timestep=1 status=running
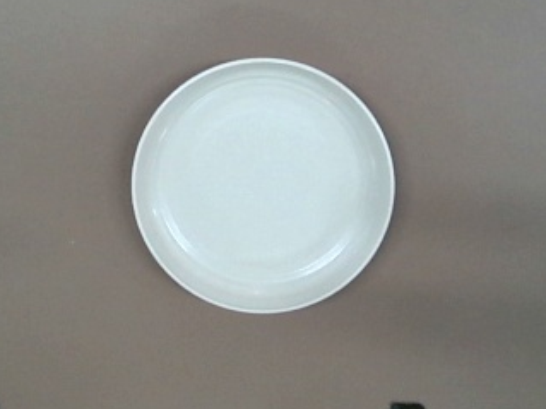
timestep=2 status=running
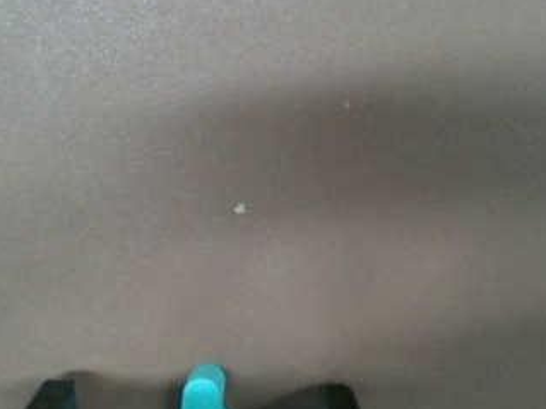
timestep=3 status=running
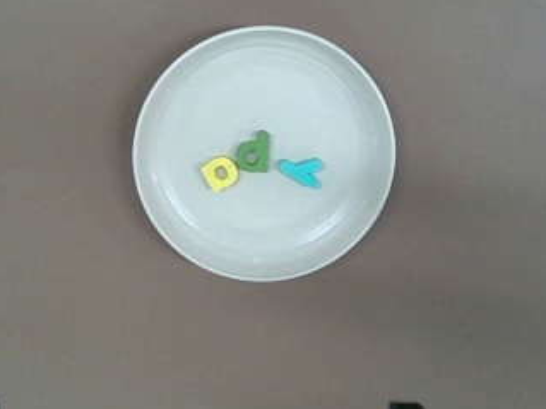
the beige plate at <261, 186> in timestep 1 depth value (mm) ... 522
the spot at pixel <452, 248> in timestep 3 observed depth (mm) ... 559
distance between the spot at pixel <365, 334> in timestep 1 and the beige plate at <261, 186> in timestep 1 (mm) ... 154
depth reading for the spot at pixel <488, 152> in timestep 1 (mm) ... 520
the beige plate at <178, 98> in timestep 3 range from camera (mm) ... 496
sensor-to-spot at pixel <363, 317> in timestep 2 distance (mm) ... 149
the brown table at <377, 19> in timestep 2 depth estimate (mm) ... 135
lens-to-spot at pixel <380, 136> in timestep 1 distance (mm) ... 492
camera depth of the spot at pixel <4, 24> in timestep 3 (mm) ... 480
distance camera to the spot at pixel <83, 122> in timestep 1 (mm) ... 514
